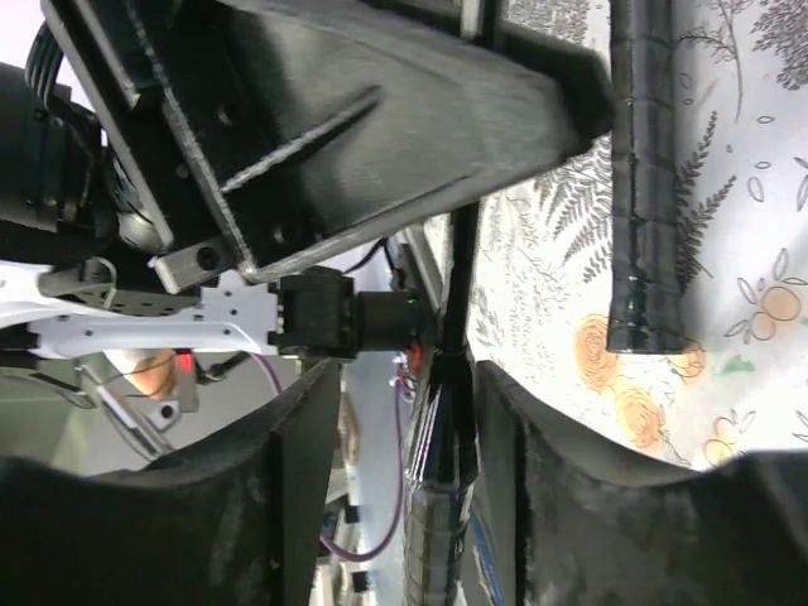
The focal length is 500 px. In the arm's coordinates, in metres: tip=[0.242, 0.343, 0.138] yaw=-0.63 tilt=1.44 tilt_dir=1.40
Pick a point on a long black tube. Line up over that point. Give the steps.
Long black tube: pixel (644, 314)
Spot straight below the gripper: (719, 379)
Error right in the image: about -0.009 m
Error up in the image: about 0.026 m
Image right, in the arm's axes = (cos(yaw), sin(yaw)) = (cos(-0.63), sin(-0.63)) = (0.808, -0.589)
Image up, in the arm's axes = (-sin(yaw), cos(yaw)) = (0.589, 0.808)
Move = error right * image right + error up * image up = -0.009 * (0.808, -0.589) + 0.026 * (0.589, 0.808) = (0.008, 0.026) m
Target = tip + move = (0.242, 0.343) + (0.008, 0.026) = (0.250, 0.369) m
Distance to move = sqrt(0.008^2 + 0.026^2) = 0.027 m
Lined up before moving (within 0.02 m)? 0.027 >= 0.02, so no
